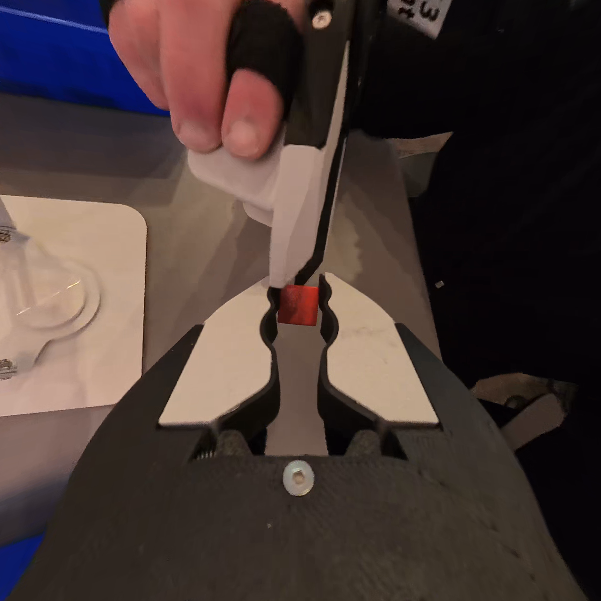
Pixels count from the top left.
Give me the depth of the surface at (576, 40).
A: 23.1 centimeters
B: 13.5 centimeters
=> A
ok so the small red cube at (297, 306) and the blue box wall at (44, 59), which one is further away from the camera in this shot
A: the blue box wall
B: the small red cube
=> A
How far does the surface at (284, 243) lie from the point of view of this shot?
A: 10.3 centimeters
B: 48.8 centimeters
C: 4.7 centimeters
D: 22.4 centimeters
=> A
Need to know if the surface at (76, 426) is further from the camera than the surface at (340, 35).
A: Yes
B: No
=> A
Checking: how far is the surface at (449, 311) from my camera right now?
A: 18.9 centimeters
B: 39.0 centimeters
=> B
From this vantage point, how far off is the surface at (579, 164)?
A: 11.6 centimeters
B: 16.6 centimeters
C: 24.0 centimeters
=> C
